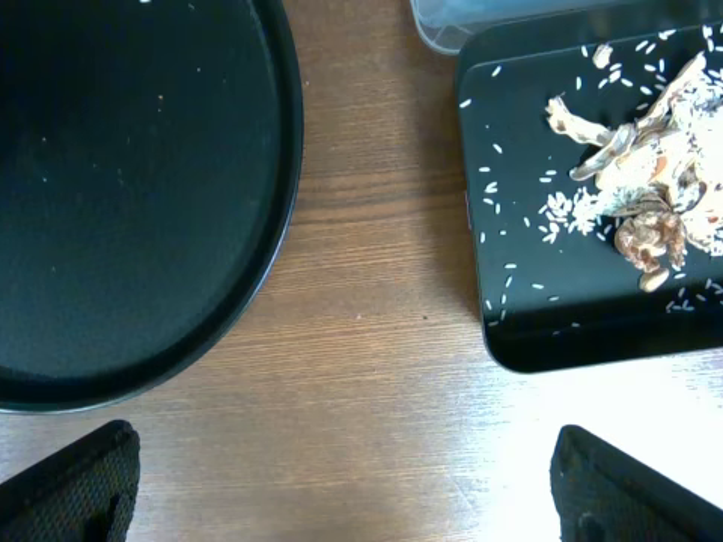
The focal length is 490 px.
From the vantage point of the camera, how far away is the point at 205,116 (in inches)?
11.48

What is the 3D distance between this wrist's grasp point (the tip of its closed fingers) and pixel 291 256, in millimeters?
223

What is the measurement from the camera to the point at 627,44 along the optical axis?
0.932 ft

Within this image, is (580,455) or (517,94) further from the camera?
(517,94)

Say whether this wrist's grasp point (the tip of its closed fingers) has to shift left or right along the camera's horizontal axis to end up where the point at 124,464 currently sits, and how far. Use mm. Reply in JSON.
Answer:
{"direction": "left", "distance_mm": 40}

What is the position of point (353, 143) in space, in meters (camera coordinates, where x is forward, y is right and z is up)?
(0.298, -0.005, 0.077)

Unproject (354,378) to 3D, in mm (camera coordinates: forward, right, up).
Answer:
(324, -5, -71)

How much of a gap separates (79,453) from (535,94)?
0.954 feet

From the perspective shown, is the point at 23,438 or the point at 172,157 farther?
the point at 23,438

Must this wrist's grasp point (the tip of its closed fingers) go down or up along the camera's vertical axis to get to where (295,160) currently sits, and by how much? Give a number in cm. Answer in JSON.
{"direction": "up", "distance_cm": 10.0}

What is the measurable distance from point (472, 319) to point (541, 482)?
0.125 metres

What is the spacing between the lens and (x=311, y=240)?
30.8 cm

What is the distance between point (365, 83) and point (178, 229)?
5.74 inches

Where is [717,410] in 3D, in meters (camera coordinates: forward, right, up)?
(0.327, 0.233, -0.091)

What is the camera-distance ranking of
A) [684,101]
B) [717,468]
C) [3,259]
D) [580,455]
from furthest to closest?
[717,468] > [3,259] > [684,101] > [580,455]

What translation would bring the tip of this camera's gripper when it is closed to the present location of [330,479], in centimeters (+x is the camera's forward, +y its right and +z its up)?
(24.2, -1.8, -10.9)

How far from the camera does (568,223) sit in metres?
0.302

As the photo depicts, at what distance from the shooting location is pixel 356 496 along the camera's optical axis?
339 mm

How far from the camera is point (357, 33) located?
0.943 feet

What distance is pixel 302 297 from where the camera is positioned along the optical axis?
1.031ft

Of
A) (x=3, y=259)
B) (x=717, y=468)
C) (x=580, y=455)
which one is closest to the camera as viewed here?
(x=580, y=455)

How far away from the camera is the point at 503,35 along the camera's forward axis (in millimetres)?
274

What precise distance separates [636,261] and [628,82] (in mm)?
104

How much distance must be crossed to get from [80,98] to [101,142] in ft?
0.093

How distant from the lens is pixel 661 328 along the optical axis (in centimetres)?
30.8

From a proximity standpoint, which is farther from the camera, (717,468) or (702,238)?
(717,468)

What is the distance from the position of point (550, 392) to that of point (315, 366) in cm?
15.5
